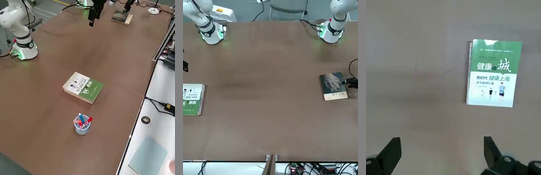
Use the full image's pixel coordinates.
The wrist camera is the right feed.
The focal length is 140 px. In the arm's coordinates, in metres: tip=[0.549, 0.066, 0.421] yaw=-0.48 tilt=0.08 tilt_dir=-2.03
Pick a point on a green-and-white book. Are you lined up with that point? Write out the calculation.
Green-and-white book: pixel (494, 73)
Spot straight below the gripper: (449, 81)
Offset right in the image ≈ 0.164 m
Offset up in the image ≈ 0.034 m
Image right, in the arm's axes = (cos(yaw), sin(yaw)) = (cos(-0.48), sin(-0.48)) = (0.887, -0.462)
Image up, in the arm's axes = (-sin(yaw), cos(yaw)) = (0.462, 0.887)
Move = offset right × image right + offset up × image up = 0.164 × (0.887, -0.462) + 0.034 × (0.462, 0.887) = (0.161, -0.046) m
New position = tip + move = (0.549, 0.066) + (0.161, -0.046) = (0.710, 0.020) m
Length of the move = √(0.161² + (-0.046)²) = 0.167 m
Lined up (within 0.02 m)? 0.167 ≥ 0.02, so no
